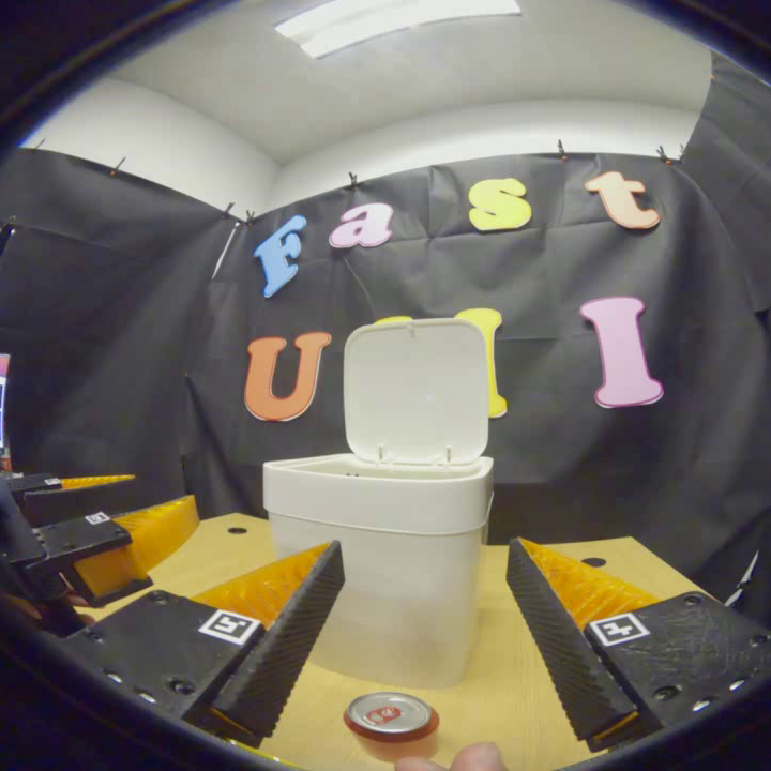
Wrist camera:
- the lid near (414, 389) real width (mm): 190
- the lid near (414, 389) range from camera (mm): 432
